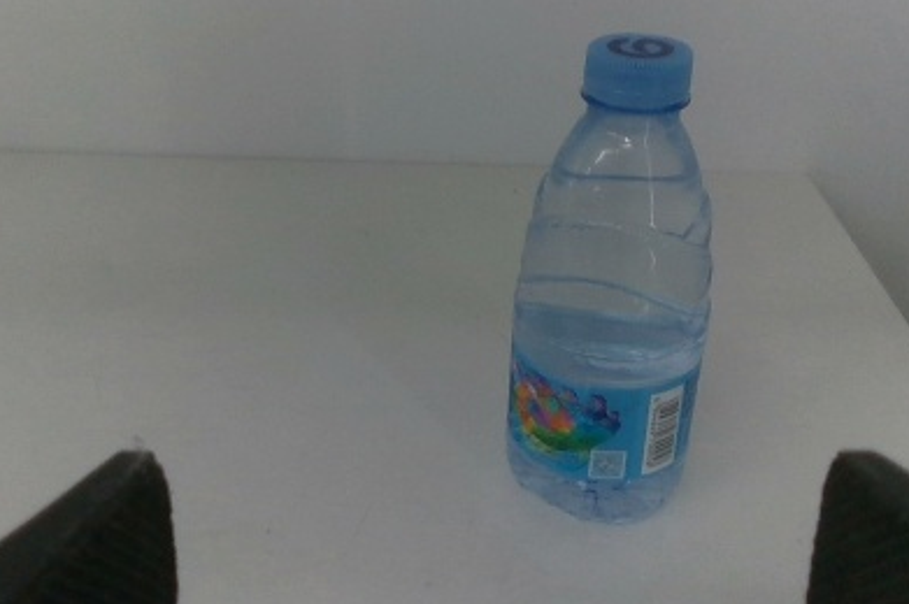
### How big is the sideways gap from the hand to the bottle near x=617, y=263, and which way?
Right 0.048 meters.

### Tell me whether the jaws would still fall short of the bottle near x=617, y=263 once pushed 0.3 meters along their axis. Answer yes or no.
No.

